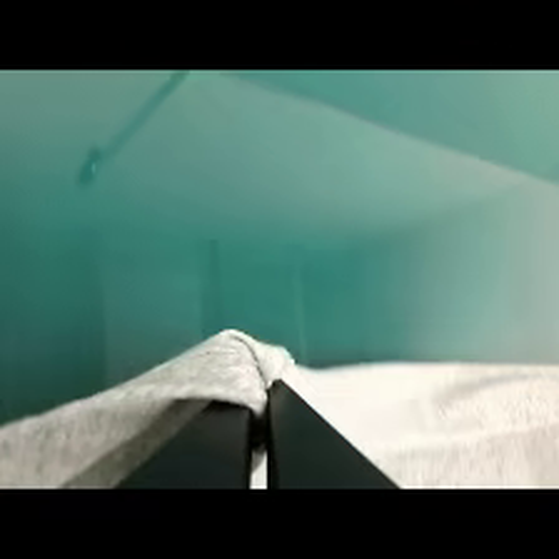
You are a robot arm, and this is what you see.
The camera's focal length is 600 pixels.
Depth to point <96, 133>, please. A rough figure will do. approx. 0.34m
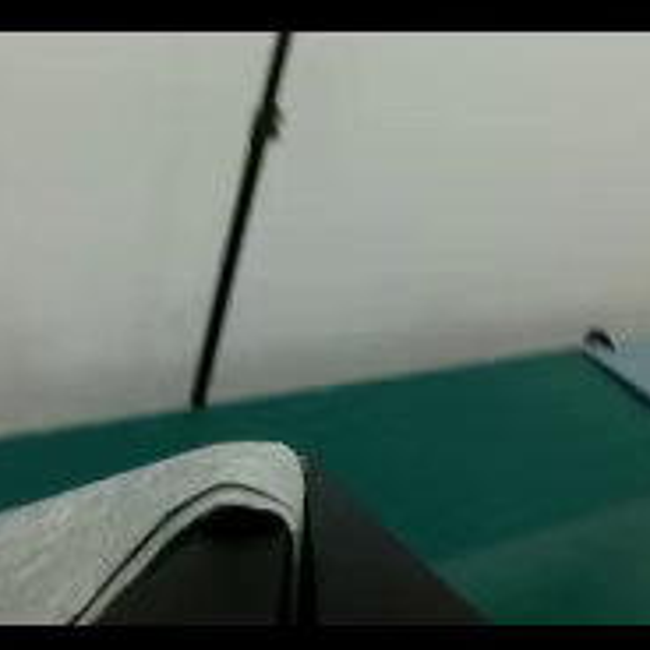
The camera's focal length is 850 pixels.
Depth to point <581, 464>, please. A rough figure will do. approx. 1.08m
